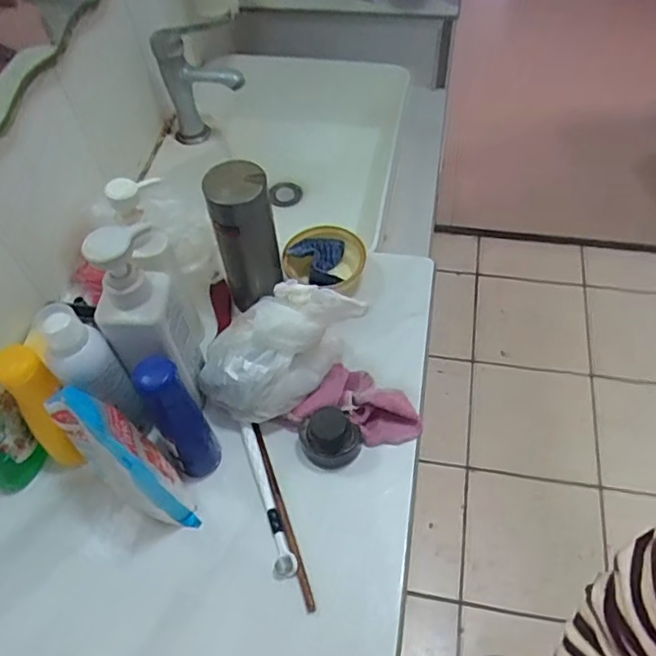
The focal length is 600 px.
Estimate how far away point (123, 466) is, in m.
0.515
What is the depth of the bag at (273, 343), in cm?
60.9
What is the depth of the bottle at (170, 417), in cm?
56.6
